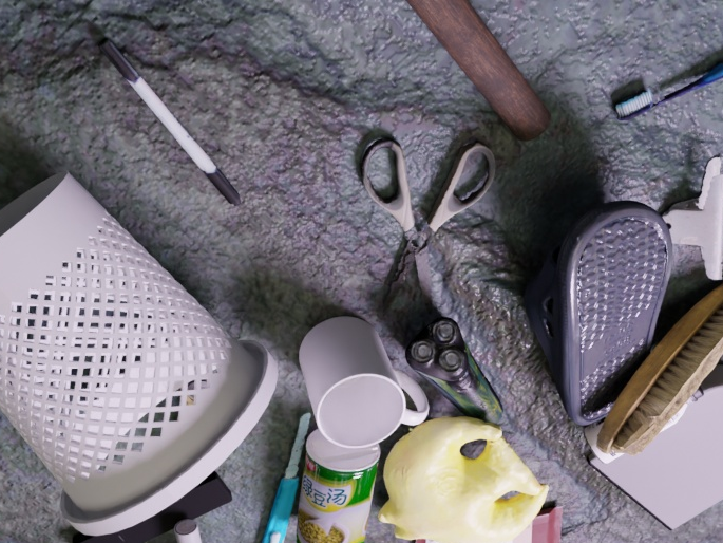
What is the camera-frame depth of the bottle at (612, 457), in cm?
93.0
